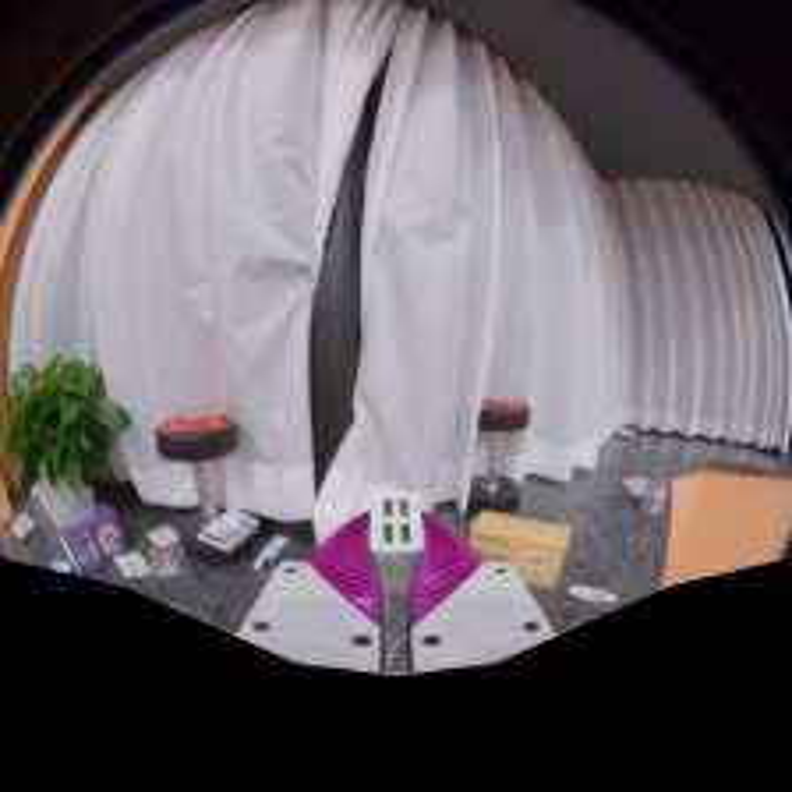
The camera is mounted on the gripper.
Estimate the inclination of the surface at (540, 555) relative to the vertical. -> 2 degrees
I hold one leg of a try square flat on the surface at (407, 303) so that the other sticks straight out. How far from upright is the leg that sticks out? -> 85 degrees
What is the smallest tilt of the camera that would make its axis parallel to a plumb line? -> 82 degrees
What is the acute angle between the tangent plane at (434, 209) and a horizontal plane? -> 82 degrees
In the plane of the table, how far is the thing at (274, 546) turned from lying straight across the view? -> 83 degrees
